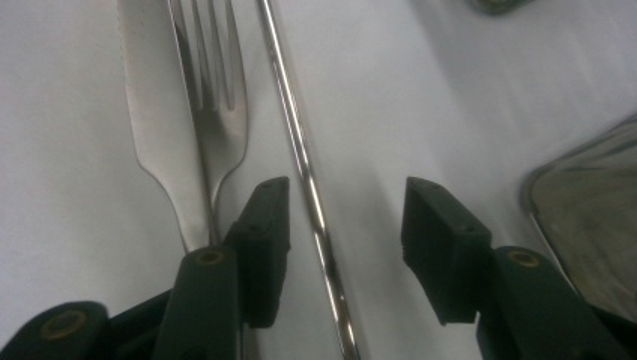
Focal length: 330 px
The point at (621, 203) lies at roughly 3.4 inches from the camera.
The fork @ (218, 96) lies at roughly 4.9 inches from the camera.
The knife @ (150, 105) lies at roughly 4.2 inches from the camera.
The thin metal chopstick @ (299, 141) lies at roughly 5.0 inches from the camera.
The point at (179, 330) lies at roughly 2.0 inches from the camera.
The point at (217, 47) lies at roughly 4.9 inches from the camera.
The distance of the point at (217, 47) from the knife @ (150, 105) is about 1.4 inches.
